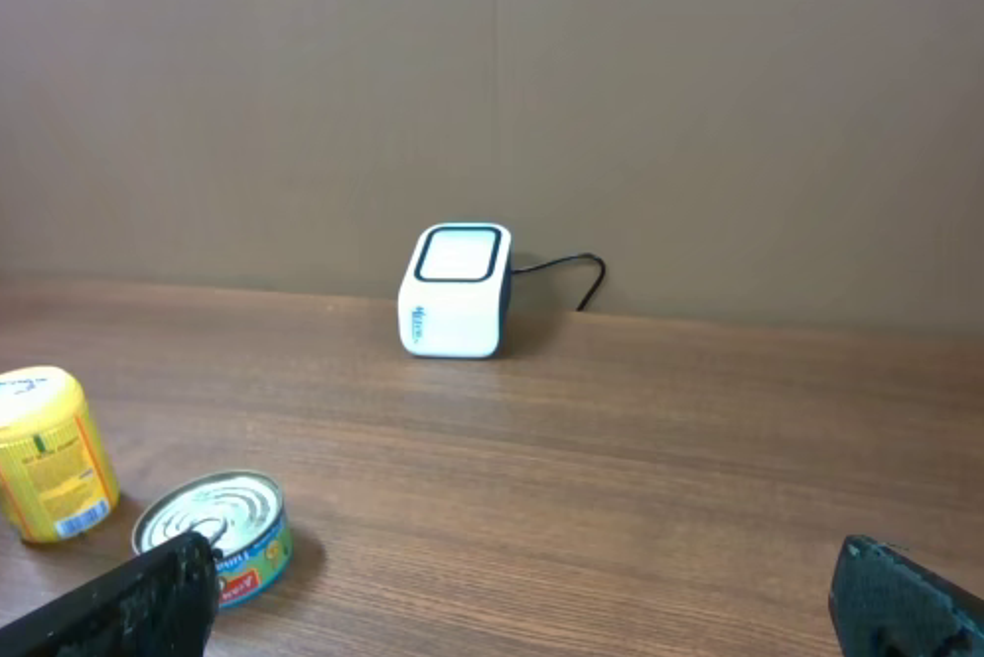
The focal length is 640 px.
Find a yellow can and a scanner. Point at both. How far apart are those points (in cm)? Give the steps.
Yellow can: pixel (36, 452), depth: about 34.1 cm
Scanner: pixel (458, 289), depth: about 54.7 cm
Gap across the image: about 22.9 cm
Depth gap = 54.7 - 34.1 = 20.6 cm
Total distance = sqrt(gap across the image^2 + depth gap^2) = sqrt(22.9^2 + 20.6^2) = 30.8 cm
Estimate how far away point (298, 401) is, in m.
0.506
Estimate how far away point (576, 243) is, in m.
0.637
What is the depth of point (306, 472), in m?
0.421
